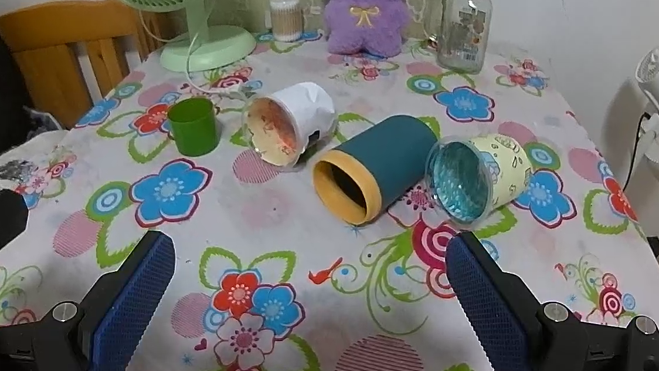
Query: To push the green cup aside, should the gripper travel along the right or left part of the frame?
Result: left
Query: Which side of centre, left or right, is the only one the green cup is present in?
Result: left
